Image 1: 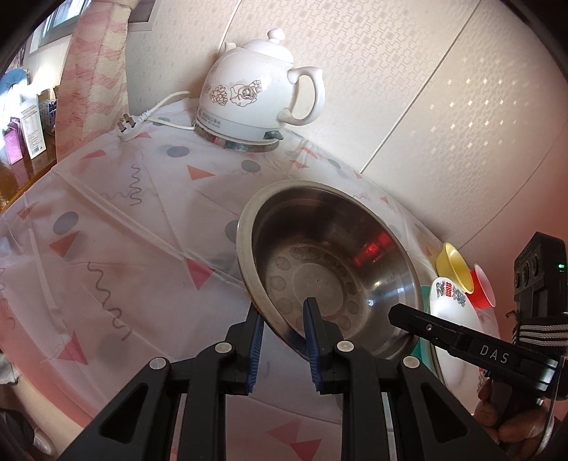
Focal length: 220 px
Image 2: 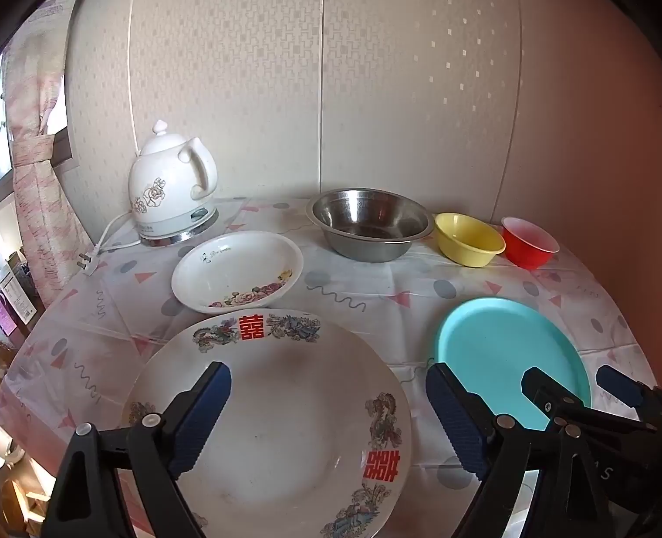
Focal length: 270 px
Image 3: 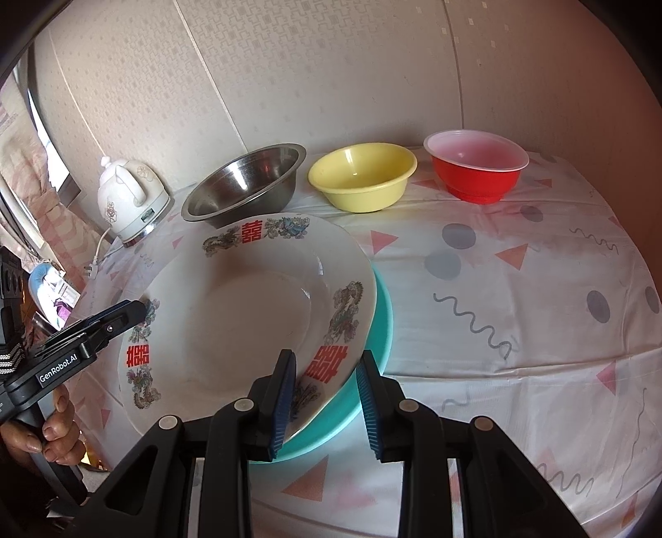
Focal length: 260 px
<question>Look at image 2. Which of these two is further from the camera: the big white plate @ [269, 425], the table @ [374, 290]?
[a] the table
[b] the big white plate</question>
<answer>a</answer>
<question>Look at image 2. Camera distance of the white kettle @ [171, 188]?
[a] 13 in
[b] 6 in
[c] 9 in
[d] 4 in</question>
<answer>a</answer>
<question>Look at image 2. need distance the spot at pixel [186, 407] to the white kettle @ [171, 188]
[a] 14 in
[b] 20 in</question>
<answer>a</answer>
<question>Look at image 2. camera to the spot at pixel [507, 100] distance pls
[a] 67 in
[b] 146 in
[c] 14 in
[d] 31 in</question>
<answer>c</answer>
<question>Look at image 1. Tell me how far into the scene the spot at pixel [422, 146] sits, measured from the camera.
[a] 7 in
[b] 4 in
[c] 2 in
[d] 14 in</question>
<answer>d</answer>
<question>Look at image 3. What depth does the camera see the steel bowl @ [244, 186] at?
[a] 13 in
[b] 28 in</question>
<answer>a</answer>
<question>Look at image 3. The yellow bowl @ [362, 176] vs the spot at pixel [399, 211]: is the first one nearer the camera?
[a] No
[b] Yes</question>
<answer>a</answer>
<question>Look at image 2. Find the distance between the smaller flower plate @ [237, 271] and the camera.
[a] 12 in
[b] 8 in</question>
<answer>a</answer>
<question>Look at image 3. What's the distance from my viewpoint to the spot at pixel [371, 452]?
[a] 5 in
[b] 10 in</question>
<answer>a</answer>
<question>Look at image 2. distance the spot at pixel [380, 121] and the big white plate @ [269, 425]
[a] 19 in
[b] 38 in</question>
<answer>a</answer>
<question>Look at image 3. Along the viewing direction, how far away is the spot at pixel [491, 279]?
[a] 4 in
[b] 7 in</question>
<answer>b</answer>
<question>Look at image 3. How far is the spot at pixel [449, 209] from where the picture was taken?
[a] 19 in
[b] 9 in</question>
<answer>b</answer>
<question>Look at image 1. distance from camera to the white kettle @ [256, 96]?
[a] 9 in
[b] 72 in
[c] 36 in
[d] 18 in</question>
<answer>a</answer>
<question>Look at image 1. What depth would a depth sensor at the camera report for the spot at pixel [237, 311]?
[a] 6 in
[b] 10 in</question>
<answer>a</answer>
